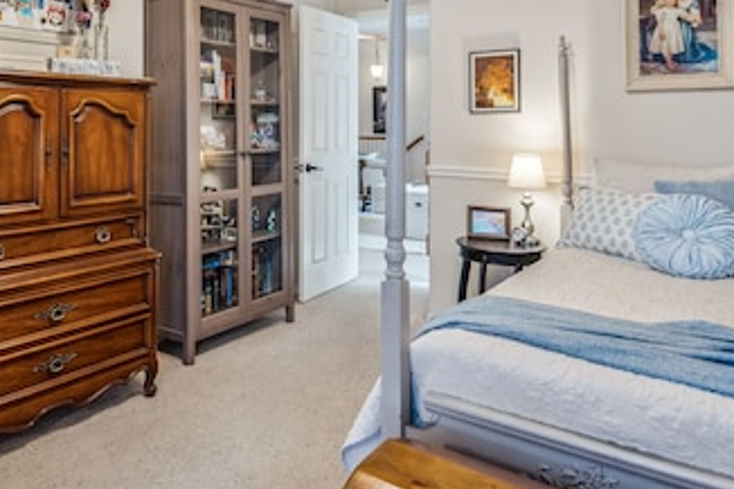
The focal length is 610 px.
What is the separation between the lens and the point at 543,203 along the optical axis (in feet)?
12.6

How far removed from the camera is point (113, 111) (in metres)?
2.51

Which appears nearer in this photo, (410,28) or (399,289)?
(399,289)

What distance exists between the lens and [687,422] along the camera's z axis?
152 cm

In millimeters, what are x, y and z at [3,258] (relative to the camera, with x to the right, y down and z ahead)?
(-1385, 57, 2187)

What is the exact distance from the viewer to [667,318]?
6.99ft

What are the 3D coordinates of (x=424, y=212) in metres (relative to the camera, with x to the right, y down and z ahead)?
(0.56, -0.37, 6.70)

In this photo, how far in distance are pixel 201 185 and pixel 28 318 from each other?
132cm

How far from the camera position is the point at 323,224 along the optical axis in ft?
14.9

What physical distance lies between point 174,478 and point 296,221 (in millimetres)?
2173

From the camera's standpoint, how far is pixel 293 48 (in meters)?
4.09

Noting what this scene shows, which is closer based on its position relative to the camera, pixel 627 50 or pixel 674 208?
pixel 674 208

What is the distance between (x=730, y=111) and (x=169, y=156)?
2.92m

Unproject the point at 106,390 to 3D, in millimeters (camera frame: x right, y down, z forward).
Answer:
(-1217, 671, 2830)

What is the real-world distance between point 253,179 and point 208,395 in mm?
1353

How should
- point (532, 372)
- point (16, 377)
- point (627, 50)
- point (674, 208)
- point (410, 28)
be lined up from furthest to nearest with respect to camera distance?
point (410, 28), point (627, 50), point (674, 208), point (16, 377), point (532, 372)

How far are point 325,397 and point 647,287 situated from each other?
143 centimetres

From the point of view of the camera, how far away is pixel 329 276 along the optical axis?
4730 millimetres

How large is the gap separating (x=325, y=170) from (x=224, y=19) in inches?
57.1

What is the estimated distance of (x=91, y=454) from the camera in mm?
2371

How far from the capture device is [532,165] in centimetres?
359

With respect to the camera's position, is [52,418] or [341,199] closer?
[52,418]

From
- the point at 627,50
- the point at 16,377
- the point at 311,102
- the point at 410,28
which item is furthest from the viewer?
the point at 410,28
